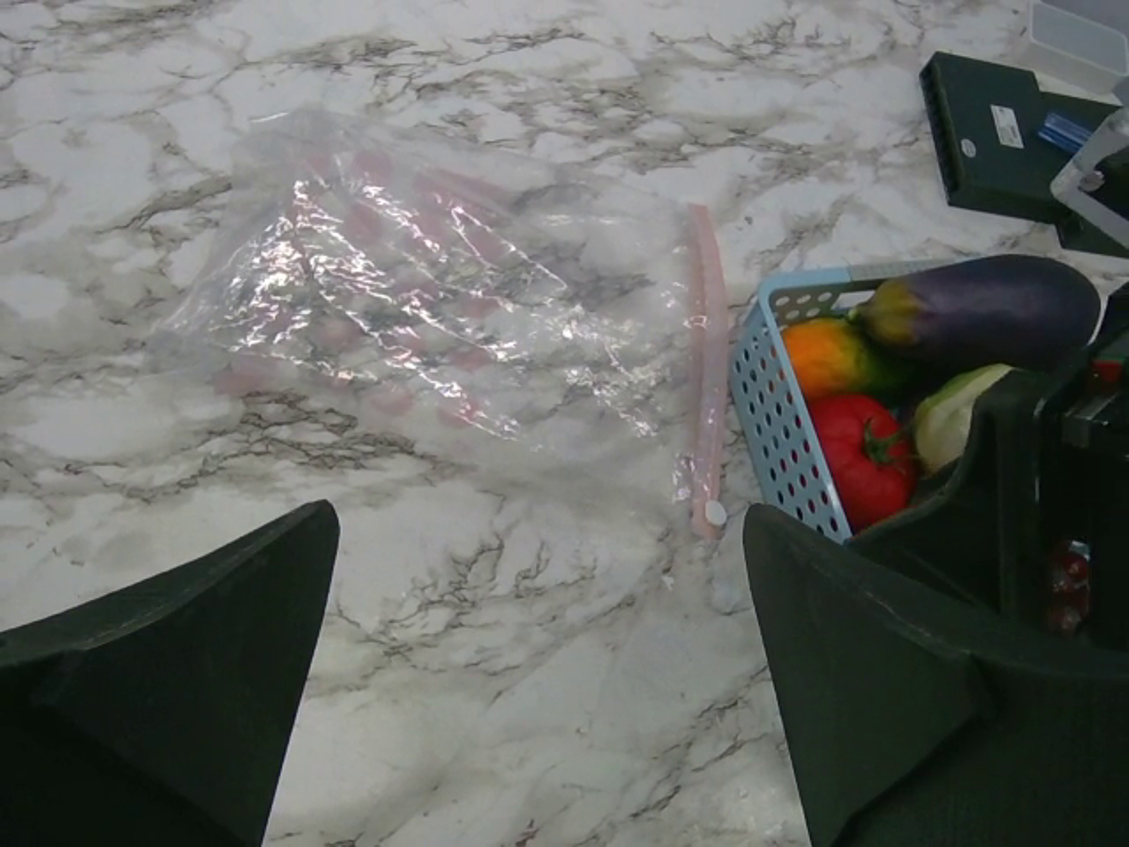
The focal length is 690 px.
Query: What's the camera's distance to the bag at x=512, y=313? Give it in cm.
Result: 46.2
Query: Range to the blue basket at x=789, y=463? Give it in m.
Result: 0.394
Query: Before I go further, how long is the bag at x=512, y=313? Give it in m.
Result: 0.348
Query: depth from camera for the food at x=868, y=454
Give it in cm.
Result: 38.4
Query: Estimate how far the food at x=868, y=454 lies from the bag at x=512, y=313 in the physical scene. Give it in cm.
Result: 23.8
